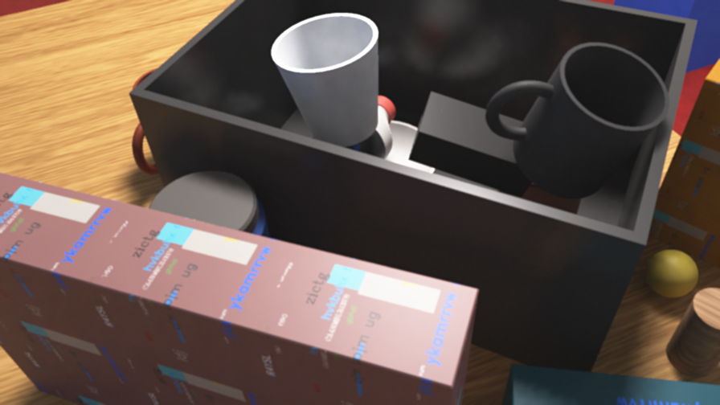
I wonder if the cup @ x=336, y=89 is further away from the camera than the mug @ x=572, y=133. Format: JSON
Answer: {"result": true}
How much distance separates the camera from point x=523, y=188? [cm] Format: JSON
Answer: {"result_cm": 51.3}
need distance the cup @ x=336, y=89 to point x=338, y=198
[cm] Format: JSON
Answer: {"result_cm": 8.8}
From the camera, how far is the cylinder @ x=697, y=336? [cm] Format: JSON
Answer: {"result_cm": 46.4}
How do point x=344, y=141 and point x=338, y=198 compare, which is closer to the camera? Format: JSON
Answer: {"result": "point x=338, y=198"}
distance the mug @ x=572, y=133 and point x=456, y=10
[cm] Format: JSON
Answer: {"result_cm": 23.1}
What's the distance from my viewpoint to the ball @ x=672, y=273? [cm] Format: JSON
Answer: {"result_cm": 51.9}
